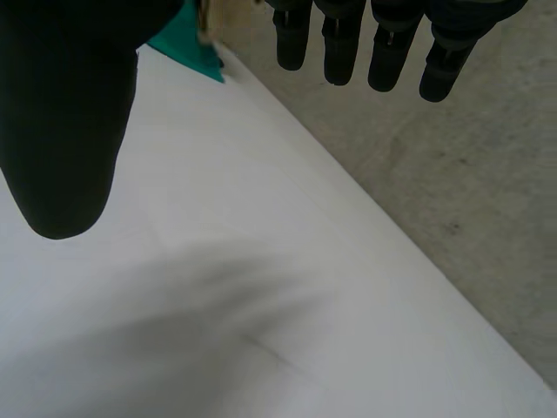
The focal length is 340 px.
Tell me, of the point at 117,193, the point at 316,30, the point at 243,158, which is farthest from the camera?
the point at 316,30

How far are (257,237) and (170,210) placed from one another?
0.088 meters

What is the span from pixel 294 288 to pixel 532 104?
1.731 feet

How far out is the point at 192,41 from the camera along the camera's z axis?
22.73 inches

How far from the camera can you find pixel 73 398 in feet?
0.484

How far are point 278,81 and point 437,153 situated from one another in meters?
0.427

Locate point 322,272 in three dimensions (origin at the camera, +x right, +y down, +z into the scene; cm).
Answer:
(4.8, 6.8, 35.3)

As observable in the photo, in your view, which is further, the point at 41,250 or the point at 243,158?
the point at 243,158

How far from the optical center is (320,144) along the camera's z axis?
0.786 m

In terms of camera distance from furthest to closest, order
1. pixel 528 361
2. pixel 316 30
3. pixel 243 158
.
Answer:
pixel 316 30
pixel 528 361
pixel 243 158

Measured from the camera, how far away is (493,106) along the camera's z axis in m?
0.583

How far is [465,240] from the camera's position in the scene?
1.996ft

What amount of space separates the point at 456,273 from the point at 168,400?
0.587m

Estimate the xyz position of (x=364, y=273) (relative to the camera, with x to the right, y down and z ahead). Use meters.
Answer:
(0.107, 0.080, 0.413)

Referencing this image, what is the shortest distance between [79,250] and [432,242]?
604 mm

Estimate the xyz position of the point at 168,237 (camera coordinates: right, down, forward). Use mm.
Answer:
(-79, 23, 254)

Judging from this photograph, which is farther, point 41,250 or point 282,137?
point 282,137

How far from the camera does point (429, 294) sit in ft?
1.637

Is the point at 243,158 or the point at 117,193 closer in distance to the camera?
the point at 117,193

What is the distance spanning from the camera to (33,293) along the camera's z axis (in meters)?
0.169

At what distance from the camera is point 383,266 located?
1.529 feet

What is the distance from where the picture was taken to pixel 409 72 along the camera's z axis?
66.8 cm

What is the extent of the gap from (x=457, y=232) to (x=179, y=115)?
51.2 cm
